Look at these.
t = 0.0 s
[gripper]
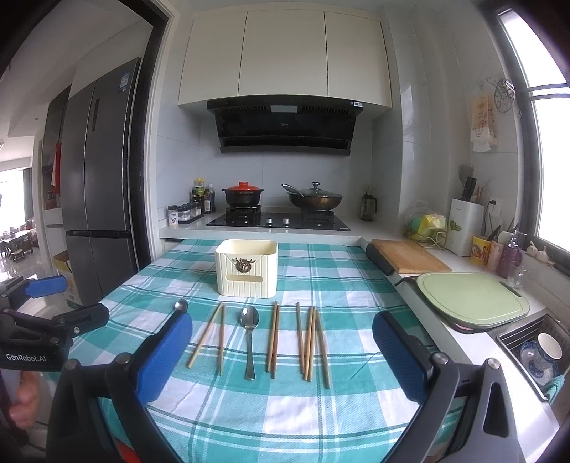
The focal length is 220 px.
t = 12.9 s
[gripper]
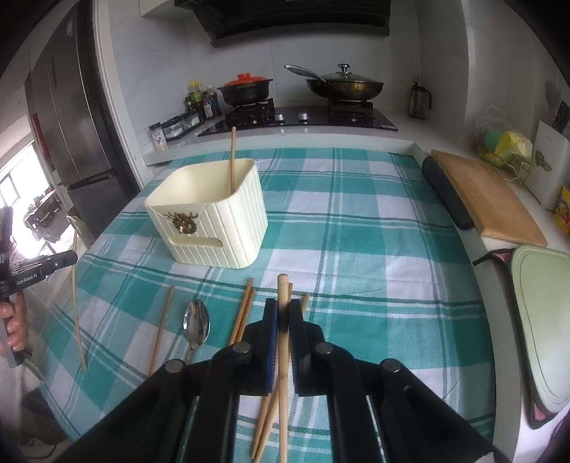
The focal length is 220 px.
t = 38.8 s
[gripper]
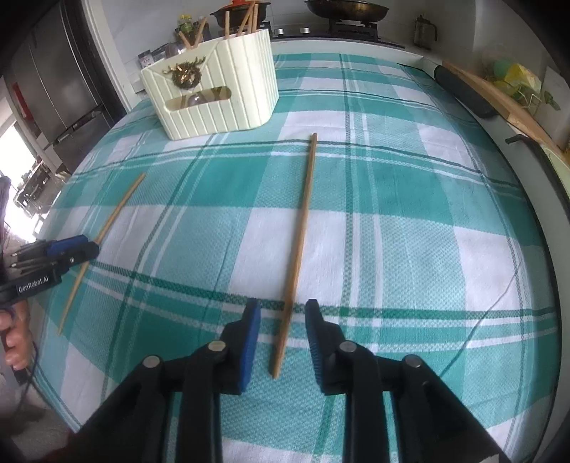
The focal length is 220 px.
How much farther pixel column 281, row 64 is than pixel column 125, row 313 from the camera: 0.268 m.
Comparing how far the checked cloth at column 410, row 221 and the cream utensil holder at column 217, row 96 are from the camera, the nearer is the checked cloth.
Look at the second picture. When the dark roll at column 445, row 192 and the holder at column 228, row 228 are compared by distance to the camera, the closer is the holder.
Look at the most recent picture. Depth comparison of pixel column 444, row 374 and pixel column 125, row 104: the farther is pixel column 125, row 104.
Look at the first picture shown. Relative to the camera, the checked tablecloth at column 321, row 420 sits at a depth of 0.237 m.
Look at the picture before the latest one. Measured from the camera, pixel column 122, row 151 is 0.673 m away.
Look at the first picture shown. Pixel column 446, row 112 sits 0.697 m from the camera.
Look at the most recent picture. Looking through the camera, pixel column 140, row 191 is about 0.222 m away.
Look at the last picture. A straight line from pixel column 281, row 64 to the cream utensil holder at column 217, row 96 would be 0.360 m long.
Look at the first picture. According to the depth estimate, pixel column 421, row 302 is 0.435 m from the camera.
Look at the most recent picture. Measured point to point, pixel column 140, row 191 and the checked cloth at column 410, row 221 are 0.290 m apart.
